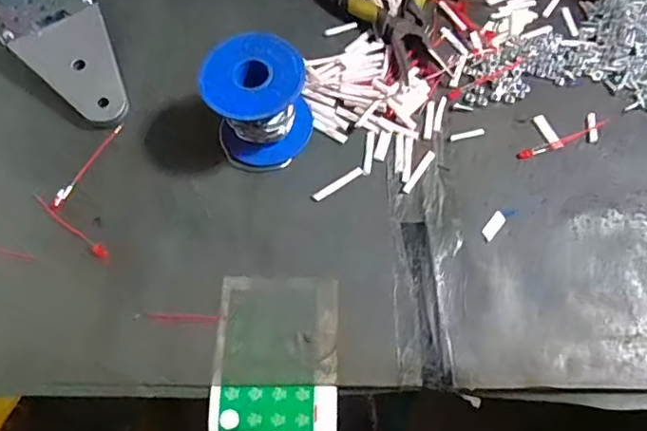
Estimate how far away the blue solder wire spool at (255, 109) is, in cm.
35.2
